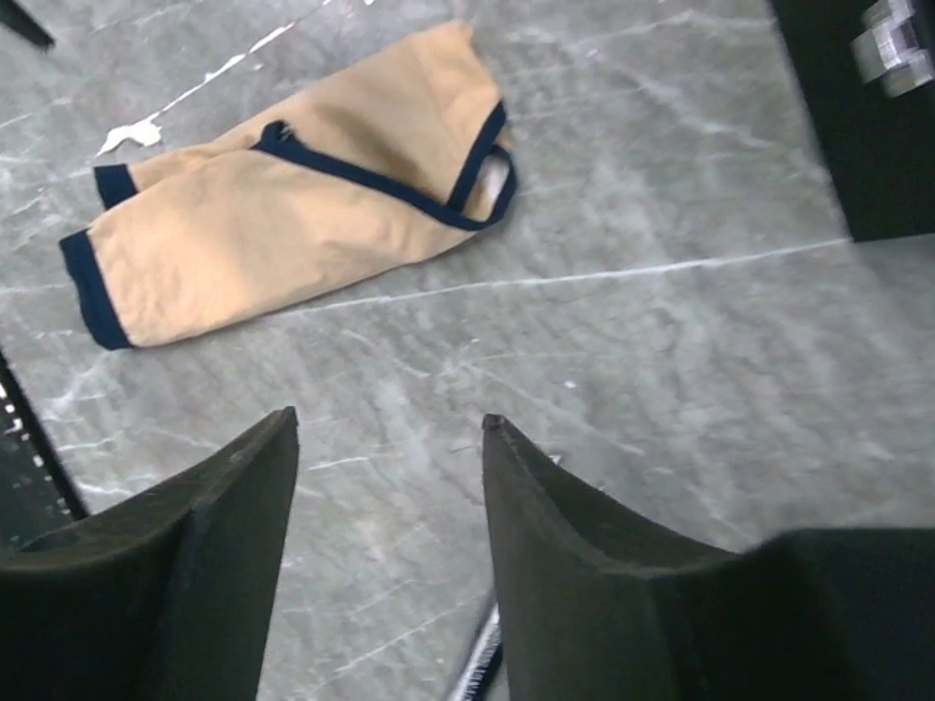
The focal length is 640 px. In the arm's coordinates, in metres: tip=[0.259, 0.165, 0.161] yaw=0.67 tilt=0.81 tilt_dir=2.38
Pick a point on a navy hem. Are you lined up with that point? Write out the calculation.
Navy hem: at (100, 314)
Going straight down, the gripper lands at: (447, 363)
Offset right in the image ≈ -0.159 m
Offset up in the image ≈ 0.024 m
Image right, in the arm's axes = (cos(yaw), sin(yaw)) = (cos(0.67), sin(0.67)) = (0.784, 0.621)
Image up, in the arm's axes = (-sin(yaw), cos(yaw)) = (-0.621, 0.784)
Move = offset right · image right + offset up · image up = -0.159 · (0.784, 0.621) + 0.024 · (-0.621, 0.784) = (-0.140, -0.080) m
Target = tip + move = (0.259, 0.165) + (-0.140, -0.080) = (0.119, 0.085) m
Distance to move = √((-0.140)² + (-0.080)²) = 0.161 m
Lined up (within 0.02 m)? 0.161 ≥ 0.02, so no
